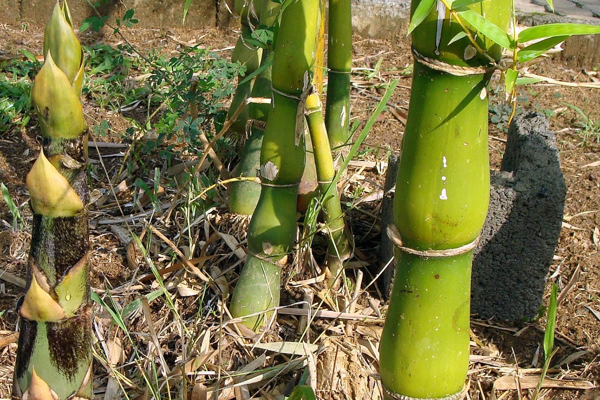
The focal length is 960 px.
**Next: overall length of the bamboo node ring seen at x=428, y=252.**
About 6.5 centimetres.

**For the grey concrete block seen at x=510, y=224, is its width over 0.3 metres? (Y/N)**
N.

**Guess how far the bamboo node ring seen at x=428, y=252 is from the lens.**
About 71.2 centimetres.

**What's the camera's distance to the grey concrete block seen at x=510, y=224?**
About 105.3 centimetres.

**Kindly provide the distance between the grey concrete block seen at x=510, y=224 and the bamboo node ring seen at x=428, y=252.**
About 36.7 centimetres.

